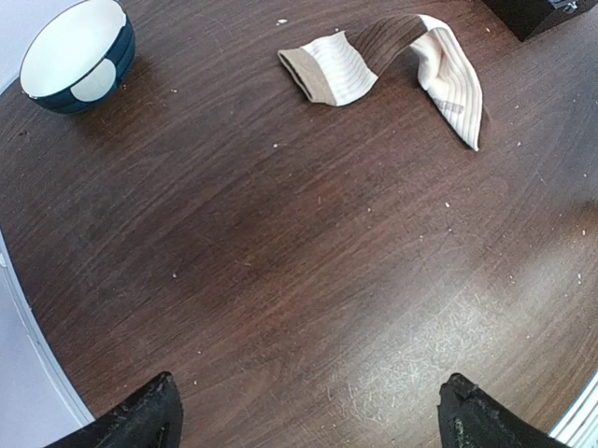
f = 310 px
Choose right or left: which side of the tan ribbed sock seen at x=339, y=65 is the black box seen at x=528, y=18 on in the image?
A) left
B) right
B) right

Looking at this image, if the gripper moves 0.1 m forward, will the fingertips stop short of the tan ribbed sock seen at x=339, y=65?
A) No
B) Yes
B) Yes

